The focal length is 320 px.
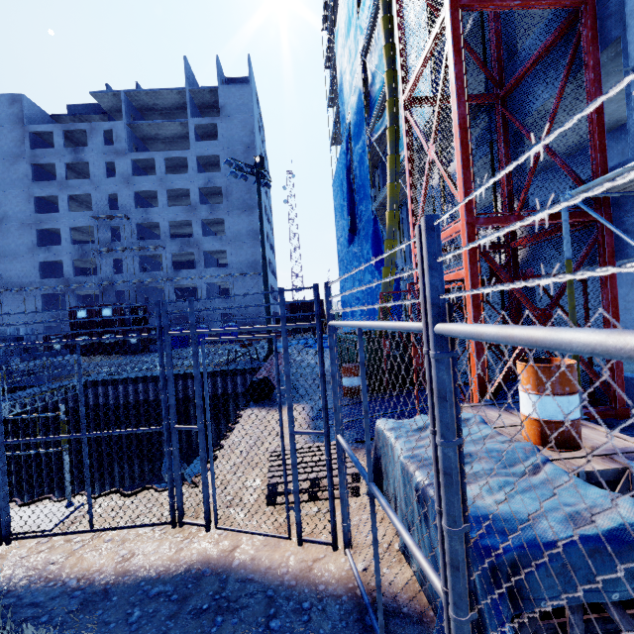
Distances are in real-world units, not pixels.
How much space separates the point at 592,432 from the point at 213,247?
4105 cm

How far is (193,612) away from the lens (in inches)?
105

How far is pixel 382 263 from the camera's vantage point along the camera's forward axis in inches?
586

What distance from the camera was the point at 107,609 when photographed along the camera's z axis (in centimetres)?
276

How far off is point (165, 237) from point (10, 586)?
41.9 m

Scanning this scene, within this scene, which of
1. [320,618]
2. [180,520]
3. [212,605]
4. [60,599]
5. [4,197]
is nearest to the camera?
[320,618]

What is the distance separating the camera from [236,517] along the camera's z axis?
3.62 meters

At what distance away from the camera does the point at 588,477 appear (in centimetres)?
291

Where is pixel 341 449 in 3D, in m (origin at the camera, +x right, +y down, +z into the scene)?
(0.24, 1.31, 3.15)

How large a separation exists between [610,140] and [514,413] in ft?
35.9

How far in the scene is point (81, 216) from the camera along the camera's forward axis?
129 ft

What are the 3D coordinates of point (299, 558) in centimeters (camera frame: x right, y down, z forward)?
(-17, 242, 318)

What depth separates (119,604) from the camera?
2.80m

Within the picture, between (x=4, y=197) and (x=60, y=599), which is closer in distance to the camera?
(x=60, y=599)

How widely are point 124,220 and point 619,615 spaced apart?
47.7 m

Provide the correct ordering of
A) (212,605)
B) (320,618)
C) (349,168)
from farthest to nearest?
(349,168), (212,605), (320,618)

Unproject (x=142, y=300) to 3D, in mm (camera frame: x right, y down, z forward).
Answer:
(-21890, -2046, 39688)

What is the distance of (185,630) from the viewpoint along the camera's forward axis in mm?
2514

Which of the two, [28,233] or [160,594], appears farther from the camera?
[28,233]

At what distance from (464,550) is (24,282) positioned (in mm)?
52727

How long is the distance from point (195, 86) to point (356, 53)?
35880mm

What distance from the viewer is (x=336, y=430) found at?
124 inches

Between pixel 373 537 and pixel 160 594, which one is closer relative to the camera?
pixel 373 537
